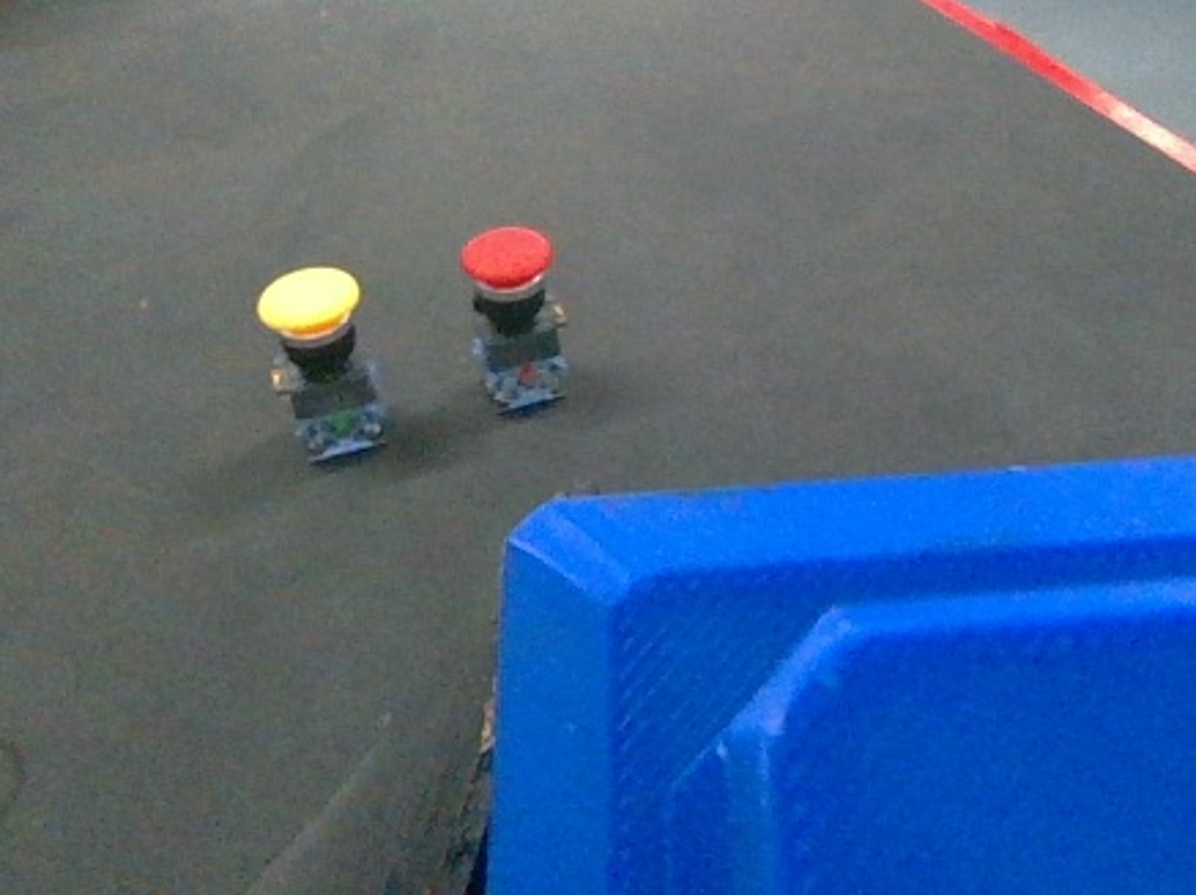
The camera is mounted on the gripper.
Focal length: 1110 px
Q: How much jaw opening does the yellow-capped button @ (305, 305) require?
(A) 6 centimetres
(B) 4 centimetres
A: B
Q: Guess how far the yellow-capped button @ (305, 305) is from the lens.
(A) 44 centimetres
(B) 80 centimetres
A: A
